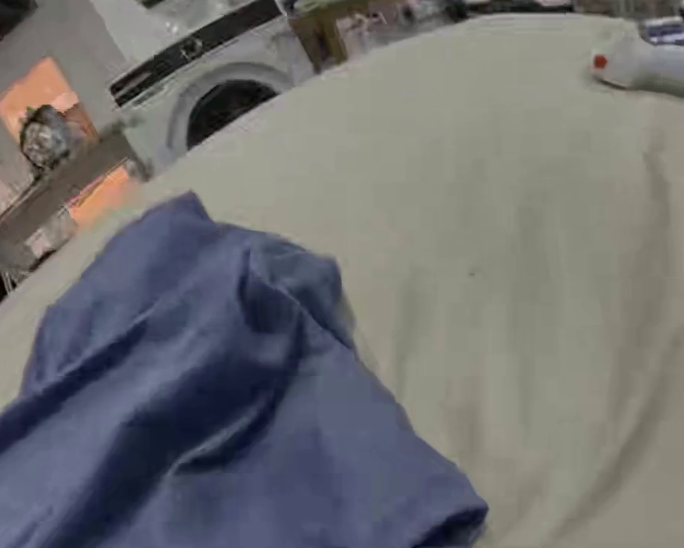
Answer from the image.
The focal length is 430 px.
[request] Need the farther of the surface at 363,250 and the surface at 675,450 from the camera.
Options: the surface at 675,450 | the surface at 363,250
[reply] the surface at 363,250
[request] Between the surface at 176,157 and the surface at 47,76, how much farther out is the latter?
Options: 110.1 cm | 198.6 cm | 646.7 cm | 358.4 cm
[reply] 358.4 cm
[request] Estimate the distance between the camera and the surface at 129,445.
Options: 13.3 cm | 8.3 cm
[reply] 13.3 cm
[request] Not the pixel distance, the real one: how far is the surface at 675,450 from the surface at 176,157?
Options: 147.9 cm | 39.8 cm | 76.7 cm
[reply] 147.9 cm
[request] Tell which is farther away: the surface at 673,198 or the surface at 233,442.
Options: the surface at 233,442 | the surface at 673,198
[reply] the surface at 673,198
[request] Not the pixel distance, the real one: how far is the surface at 233,442 from the surface at 673,198?
Options: 6.8 cm | 20.9 cm | 36.7 cm | 11.9 cm
[reply] 20.9 cm
[request] Estimate the distance that separates the surface at 47,76 and the surface at 129,445.
Options: 699.4 cm | 413.0 cm
[reply] 699.4 cm
